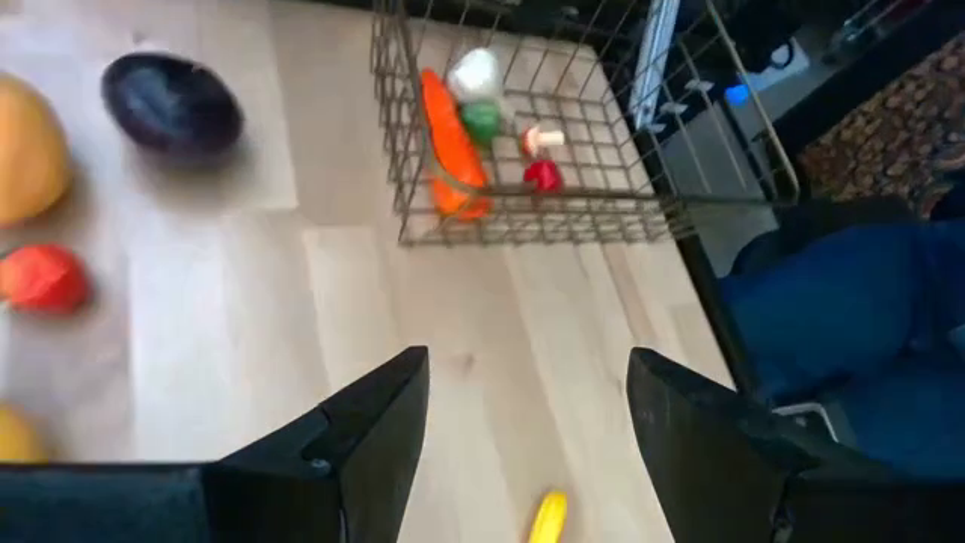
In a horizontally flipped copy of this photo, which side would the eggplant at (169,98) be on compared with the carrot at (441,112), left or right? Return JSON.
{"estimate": "right"}
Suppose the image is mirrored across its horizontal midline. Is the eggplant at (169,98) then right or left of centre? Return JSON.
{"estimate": "left"}
